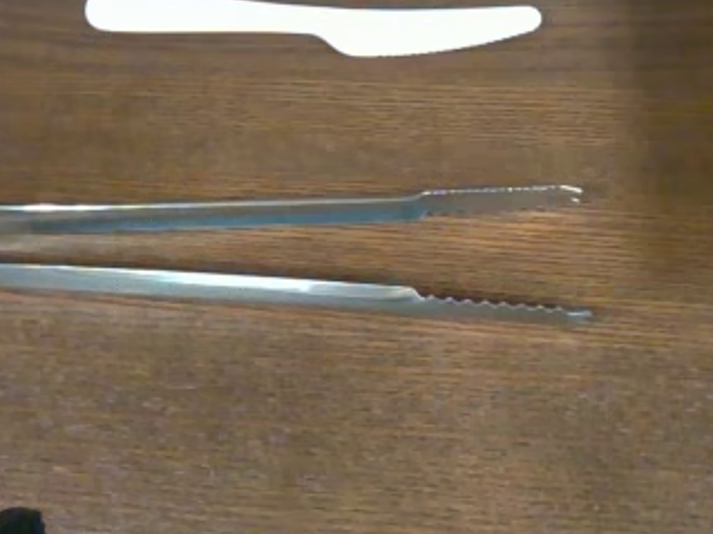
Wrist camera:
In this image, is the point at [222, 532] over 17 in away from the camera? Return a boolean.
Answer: false
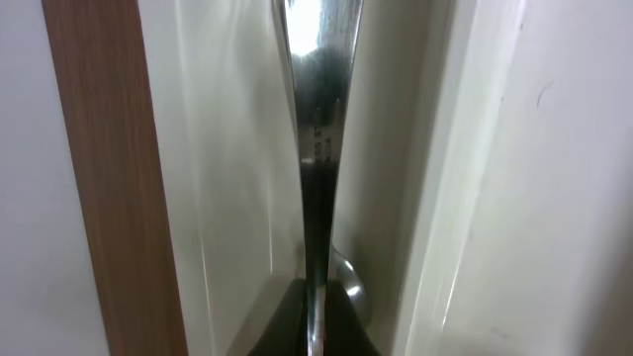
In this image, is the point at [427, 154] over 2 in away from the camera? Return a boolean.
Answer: true
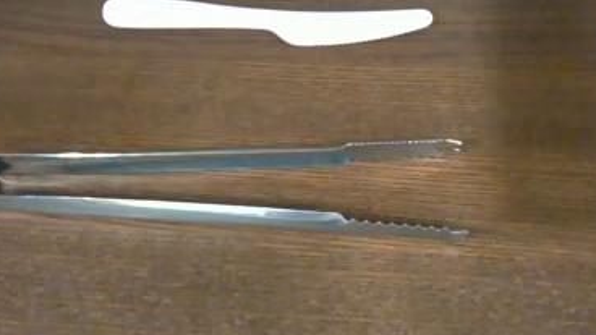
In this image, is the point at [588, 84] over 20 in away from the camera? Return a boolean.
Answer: false
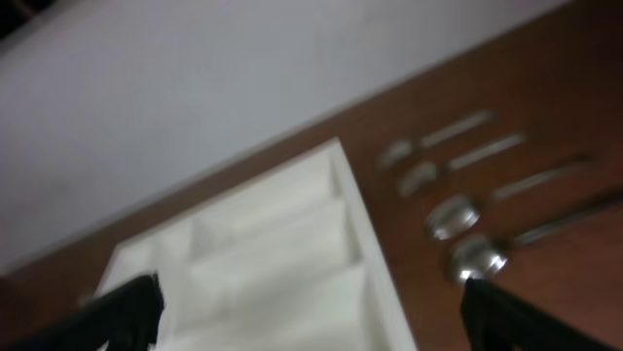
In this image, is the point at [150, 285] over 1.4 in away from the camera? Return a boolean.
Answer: true
